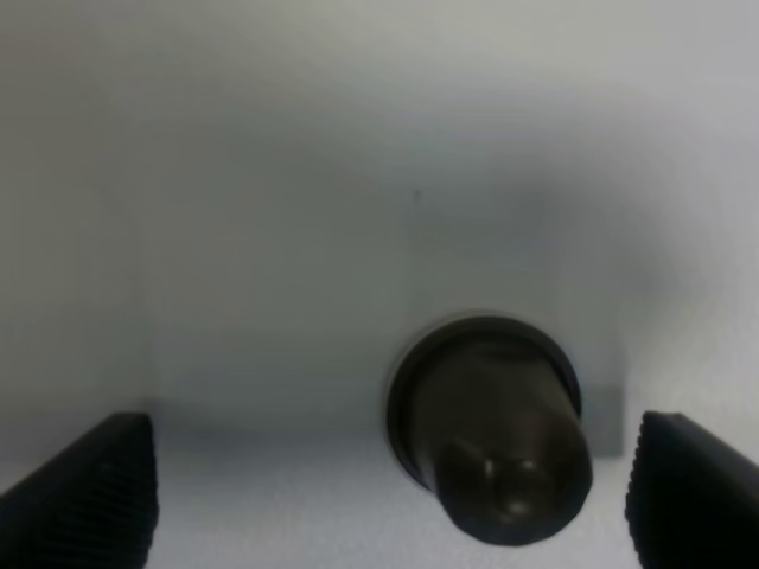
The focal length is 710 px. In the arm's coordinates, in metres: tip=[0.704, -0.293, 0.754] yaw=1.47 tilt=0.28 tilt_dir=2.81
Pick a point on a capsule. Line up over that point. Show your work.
Capsule: at (491, 432)
Going straight down, the gripper lands at: (401, 458)
Offset right in the image ≈ 0.010 m
Offset up in the image ≈ 0.013 m
Image right, in the arm's axes = (cos(yaw), sin(yaw)) = (cos(1.47), sin(1.47)) = (0.101, 0.995)
Image up, in the arm's axes = (-sin(yaw), cos(yaw)) = (-0.995, 0.101)
Move = offset right × image right + offset up × image up = 0.010 × (0.101, 0.995) + 0.013 × (-0.995, 0.101) = (-0.012, 0.011) m
Goal = tip + move = (0.704, -0.293) + (-0.012, 0.011) = (0.692, -0.282) m
Distance to move = √((-0.012)² + 0.011²) = 0.016 m
Lined up before moving (within 0.02 m)? 0.016 < 0.02, so yes
